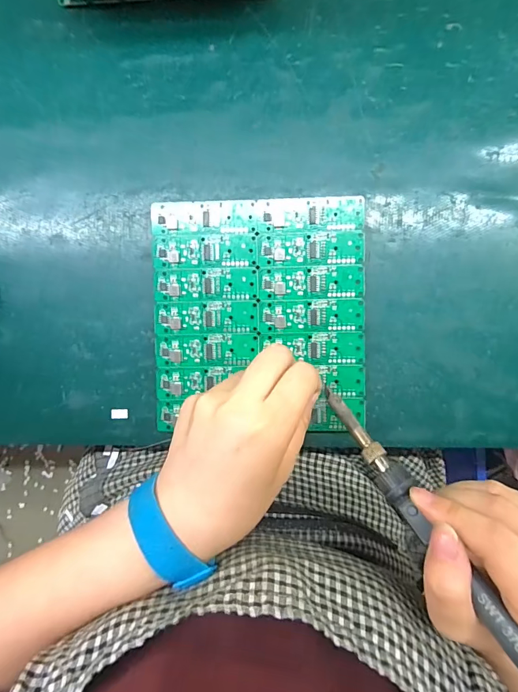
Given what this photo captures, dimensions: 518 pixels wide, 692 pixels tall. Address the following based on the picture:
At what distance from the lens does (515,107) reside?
24.5 centimetres

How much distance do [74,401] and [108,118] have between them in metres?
0.196

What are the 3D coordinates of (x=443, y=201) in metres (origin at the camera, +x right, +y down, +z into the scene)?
(0.124, -0.097, 0.253)

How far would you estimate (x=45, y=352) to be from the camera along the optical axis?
27.2cm

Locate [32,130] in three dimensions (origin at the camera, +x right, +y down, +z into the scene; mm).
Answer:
(-154, -147, 265)

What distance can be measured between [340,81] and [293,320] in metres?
0.162

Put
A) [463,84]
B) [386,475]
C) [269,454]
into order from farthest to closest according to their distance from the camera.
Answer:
[463,84]
[386,475]
[269,454]

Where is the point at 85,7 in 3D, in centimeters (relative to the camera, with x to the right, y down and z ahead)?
(-11.7, -22.9, 26.1)

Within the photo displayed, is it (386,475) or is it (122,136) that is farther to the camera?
(122,136)

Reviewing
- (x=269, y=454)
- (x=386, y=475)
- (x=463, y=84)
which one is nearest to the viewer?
(x=269, y=454)

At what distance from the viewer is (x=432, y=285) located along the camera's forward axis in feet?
0.840

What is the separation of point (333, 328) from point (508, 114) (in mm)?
181

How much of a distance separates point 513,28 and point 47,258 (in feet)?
1.132

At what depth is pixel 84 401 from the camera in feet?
0.893

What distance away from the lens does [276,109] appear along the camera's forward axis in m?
0.256

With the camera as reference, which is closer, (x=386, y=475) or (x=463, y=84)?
(x=386, y=475)

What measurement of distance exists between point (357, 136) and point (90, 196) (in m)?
0.186

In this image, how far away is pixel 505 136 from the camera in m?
0.247

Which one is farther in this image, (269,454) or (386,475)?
(386,475)

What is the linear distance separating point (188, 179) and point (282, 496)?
238mm

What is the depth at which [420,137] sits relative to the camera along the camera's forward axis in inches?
9.88

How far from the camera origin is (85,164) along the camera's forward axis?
0.867ft

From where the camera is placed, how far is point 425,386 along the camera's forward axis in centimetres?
25.8
